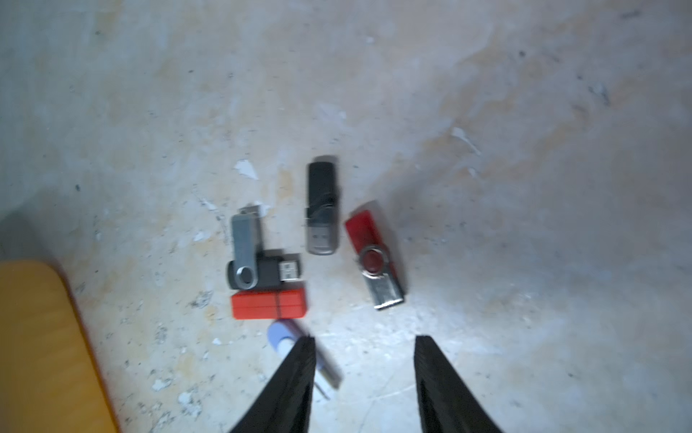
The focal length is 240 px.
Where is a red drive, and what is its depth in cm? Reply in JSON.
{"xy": [376, 265], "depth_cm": 14.2}
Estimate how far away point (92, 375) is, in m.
0.209
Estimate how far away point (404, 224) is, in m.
0.147
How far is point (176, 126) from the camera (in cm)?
18.8
